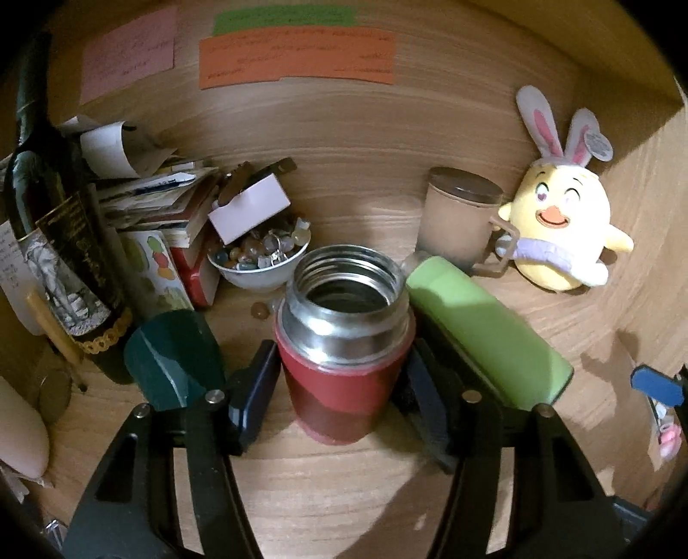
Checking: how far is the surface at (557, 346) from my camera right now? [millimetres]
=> 224
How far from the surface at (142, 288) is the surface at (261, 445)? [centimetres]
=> 17.7
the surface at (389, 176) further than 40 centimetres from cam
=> no
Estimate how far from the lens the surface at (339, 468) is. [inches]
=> 5.8
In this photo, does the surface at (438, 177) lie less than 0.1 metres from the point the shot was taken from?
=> no
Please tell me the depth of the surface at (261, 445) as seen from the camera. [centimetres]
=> 15.5
